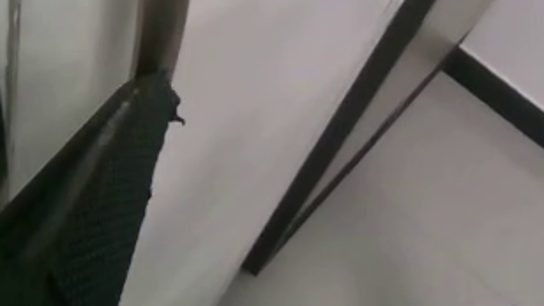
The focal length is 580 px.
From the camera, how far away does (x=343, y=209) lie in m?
0.91

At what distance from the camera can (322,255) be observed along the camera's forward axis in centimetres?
85.3

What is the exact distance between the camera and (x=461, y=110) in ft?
3.73

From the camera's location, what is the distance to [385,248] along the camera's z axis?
894 millimetres

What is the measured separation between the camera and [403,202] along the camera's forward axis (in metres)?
0.95

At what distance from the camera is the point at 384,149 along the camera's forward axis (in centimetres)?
100.8

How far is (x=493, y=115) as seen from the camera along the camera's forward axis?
1159 millimetres

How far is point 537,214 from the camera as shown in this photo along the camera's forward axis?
40.95 inches

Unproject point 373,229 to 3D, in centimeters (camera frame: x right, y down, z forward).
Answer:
(16.1, 11.9, 90.6)

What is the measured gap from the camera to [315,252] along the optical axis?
2.804ft
